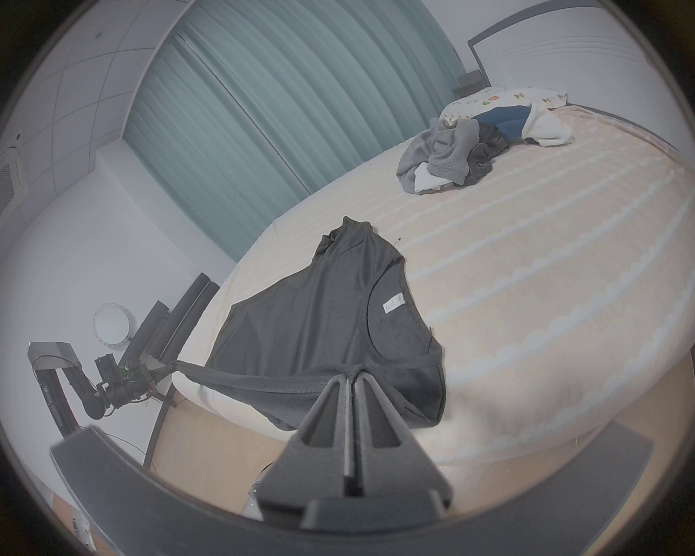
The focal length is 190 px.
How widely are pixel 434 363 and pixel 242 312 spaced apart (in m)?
0.554

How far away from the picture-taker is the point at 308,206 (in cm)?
111.1

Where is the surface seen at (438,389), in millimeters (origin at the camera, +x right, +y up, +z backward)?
(88, -106, -152)

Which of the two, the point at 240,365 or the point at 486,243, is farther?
the point at 240,365

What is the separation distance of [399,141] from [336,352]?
1670 millimetres

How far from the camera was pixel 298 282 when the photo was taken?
0.459 meters

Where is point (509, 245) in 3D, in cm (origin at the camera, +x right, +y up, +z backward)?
(21.9, 4.4, -20.2)

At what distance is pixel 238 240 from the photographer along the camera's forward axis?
2.280 meters

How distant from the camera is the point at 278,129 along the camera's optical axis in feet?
4.242

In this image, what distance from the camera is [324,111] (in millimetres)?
1174

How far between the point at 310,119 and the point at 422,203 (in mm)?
1471

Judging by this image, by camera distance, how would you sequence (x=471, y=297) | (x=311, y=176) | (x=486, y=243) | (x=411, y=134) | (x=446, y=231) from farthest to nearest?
(x=311, y=176) > (x=411, y=134) > (x=446, y=231) > (x=486, y=243) > (x=471, y=297)

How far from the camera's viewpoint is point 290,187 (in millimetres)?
1678

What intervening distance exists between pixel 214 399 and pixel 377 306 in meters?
0.444

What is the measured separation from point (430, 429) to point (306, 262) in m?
0.468

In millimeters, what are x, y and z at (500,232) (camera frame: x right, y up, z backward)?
(225, 67, -222)

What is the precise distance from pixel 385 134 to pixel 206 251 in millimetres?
2537

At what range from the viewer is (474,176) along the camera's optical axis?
0.322 m

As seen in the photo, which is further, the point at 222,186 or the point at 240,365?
the point at 222,186

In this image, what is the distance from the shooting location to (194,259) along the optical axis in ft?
6.640

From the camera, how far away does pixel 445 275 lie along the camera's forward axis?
24.0 centimetres

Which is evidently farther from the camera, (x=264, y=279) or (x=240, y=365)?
(x=264, y=279)

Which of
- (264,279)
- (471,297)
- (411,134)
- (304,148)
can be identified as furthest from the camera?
(304,148)
